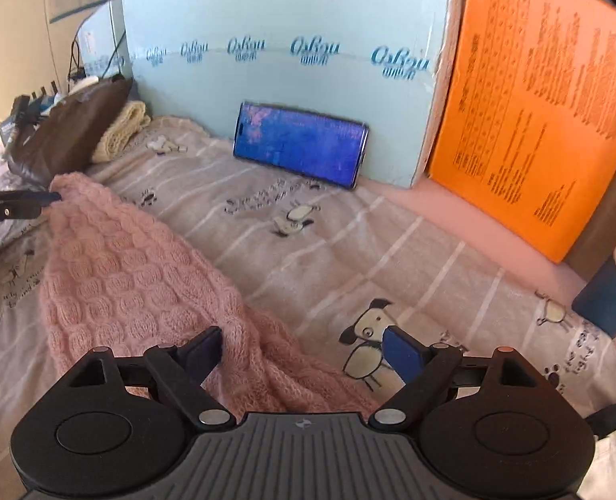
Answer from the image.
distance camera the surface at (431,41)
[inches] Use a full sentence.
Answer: Looking through the camera, the surface at (431,41) is about 7.8 inches away.
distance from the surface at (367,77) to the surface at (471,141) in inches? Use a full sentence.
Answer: Measured in 3D, the distance from the surface at (367,77) to the surface at (471,141) is 5.1 inches.
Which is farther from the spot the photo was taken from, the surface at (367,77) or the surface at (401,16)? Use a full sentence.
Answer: Comparing the surface at (401,16) and the surface at (367,77), the more distant object is the surface at (367,77).
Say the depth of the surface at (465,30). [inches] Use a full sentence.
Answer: The estimated depth of the surface at (465,30) from the camera is 8.1 inches.
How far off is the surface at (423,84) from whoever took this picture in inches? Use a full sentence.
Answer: From where the picture was taken, the surface at (423,84) is about 9.0 inches away.
